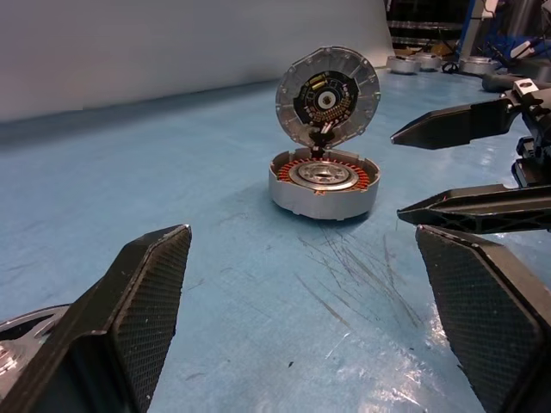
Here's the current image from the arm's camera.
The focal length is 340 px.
### Can you estimate how wide the lid at (328, 96) actually is, in cm?
approximately 9.1 centimetres

### Camera distance of the lid at (328, 96), in cm?
approximately 29.9 centimetres

